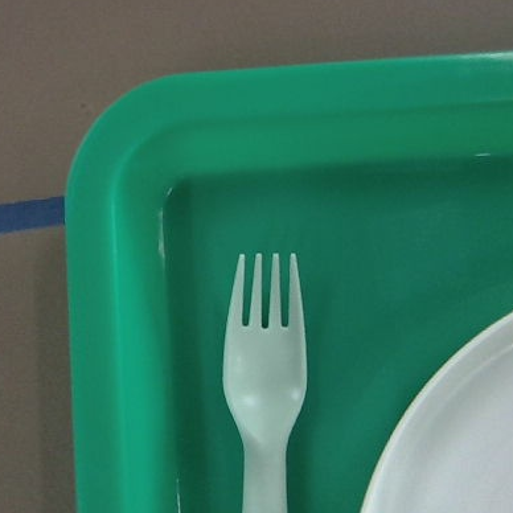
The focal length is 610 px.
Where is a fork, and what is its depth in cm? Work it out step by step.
Position in the image: (263, 376)
Opposite edges: (225, 394), (304, 394)
Size in the image = 304 − 225 = 79 px
Real size ≈ 2.4 cm
Distance = focal length × real size ÷ size in the image = 610 × 2.4 ÷ 79 = 18.5 cm
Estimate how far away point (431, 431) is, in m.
0.181
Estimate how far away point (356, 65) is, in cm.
17.3
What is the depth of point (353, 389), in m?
0.195
